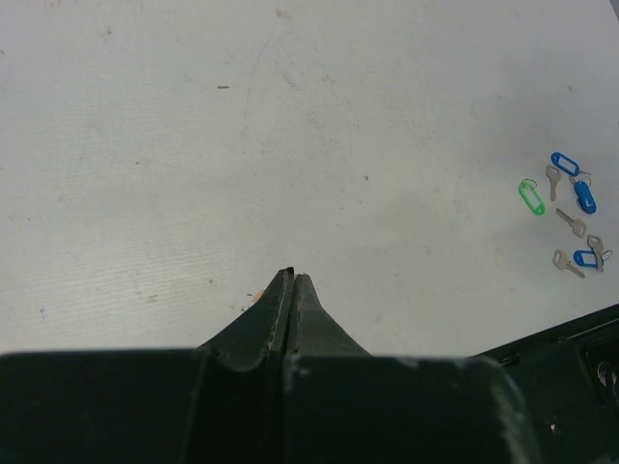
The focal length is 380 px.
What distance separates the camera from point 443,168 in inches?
18.41

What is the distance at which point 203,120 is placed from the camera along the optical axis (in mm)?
393

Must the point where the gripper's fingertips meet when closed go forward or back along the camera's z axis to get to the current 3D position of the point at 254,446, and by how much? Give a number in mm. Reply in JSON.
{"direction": "back", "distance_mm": 86}

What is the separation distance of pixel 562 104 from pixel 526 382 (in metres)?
0.406

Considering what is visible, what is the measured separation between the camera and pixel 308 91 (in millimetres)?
438

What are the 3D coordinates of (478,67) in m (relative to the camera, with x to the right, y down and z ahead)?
(0.239, -0.237, 0.527)

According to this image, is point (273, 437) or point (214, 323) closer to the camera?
point (273, 437)

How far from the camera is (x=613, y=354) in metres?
0.462

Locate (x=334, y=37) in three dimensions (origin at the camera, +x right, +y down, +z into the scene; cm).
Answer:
(3.3, -24.6, 46.7)

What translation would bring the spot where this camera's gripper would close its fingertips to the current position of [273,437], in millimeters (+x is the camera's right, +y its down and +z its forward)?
(-1, 16, -86)

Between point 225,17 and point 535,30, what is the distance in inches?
18.78

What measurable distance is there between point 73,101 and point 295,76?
23.1 cm

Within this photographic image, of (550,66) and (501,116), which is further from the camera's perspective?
(550,66)

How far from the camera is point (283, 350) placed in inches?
3.10

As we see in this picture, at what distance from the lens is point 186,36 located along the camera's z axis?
0.410 meters

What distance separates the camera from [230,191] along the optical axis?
38.4 centimetres

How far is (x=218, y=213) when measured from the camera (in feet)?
1.230

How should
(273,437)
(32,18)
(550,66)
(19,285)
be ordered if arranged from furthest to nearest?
1. (550,66)
2. (32,18)
3. (19,285)
4. (273,437)

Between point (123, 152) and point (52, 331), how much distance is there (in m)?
0.171

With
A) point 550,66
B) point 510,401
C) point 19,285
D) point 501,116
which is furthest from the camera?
point 550,66

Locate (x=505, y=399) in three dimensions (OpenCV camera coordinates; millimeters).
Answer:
(16, 14, 31)

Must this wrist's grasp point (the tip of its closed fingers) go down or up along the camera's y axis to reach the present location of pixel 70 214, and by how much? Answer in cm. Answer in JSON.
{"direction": "up", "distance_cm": 3.7}

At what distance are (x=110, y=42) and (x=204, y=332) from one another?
0.307m

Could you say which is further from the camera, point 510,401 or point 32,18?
point 32,18

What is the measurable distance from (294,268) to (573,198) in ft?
1.353

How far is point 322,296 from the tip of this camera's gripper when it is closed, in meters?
0.241

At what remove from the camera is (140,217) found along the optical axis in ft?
1.159
